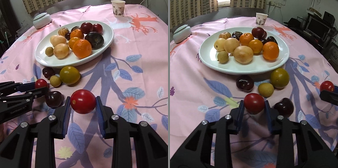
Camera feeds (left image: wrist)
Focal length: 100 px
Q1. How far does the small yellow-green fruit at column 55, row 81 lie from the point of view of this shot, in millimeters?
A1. About 203 millimeters

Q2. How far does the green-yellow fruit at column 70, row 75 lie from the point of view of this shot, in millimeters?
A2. About 190 millimeters

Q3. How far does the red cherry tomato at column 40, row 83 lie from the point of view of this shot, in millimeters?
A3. About 196 millimeters

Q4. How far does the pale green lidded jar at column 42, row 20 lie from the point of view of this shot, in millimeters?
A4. About 526 millimeters

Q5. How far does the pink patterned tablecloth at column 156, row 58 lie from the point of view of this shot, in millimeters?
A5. About 183 millimeters

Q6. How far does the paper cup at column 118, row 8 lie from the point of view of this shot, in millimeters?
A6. About 361 millimeters

